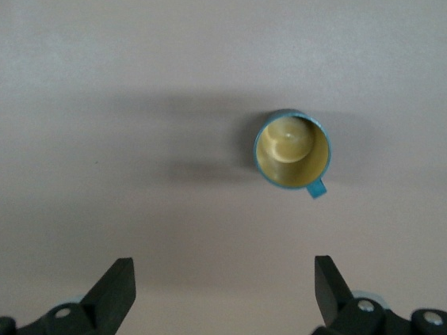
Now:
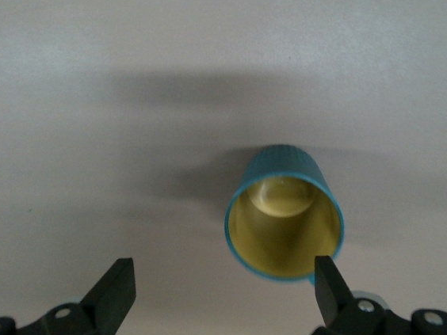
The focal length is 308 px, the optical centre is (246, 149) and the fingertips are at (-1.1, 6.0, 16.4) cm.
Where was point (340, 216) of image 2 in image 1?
[329, 149]
